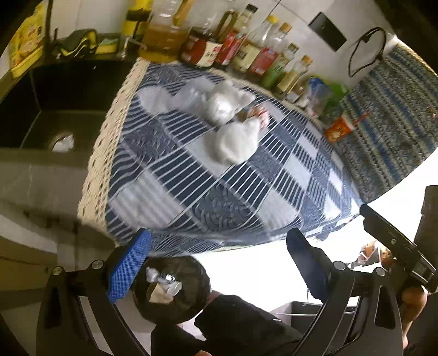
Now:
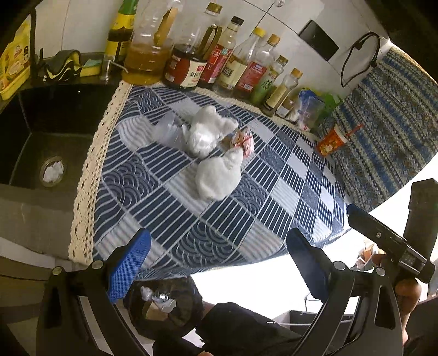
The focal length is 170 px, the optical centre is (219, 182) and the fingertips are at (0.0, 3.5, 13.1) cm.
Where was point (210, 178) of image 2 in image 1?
[230, 141]
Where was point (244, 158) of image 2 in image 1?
[260, 130]
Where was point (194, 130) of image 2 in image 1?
[213, 99]
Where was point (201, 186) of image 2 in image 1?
[221, 148]
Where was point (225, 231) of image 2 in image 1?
[243, 194]
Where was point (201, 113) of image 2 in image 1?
[219, 85]
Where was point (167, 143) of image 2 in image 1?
[187, 110]
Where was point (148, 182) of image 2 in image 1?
[168, 143]
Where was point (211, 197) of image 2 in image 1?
[230, 160]
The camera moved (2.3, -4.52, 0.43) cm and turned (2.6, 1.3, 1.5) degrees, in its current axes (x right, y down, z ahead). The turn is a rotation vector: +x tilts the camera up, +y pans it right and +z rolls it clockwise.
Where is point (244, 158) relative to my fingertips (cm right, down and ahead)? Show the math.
In image 1: (260, 130)
Lens distortion: too large to triangulate
Estimated depth ≈ 34.9 cm
Right of the camera ≈ 5.2 cm
Down from the camera ≈ -5.2 cm
From the fingertips = (right, down, depth) − fingertips = (5.2, -5.2, 34.9) − (0.0, 3.5, 13.1) = (5.2, -8.7, 21.8) cm
Between the fingers? no
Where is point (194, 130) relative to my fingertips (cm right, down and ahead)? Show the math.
In image 1: (213, 99)
Lens distortion: too large to triangulate
Estimated depth ≈ 27.4 cm
Right of the camera ≈ -4.3 cm
Down from the camera ≈ -8.9 cm
From the fingertips = (right, down, depth) − fingertips = (-4.3, -8.9, 27.4) − (0.0, 3.5, 13.1) = (-4.3, -12.4, 14.3) cm
Between the fingers? no
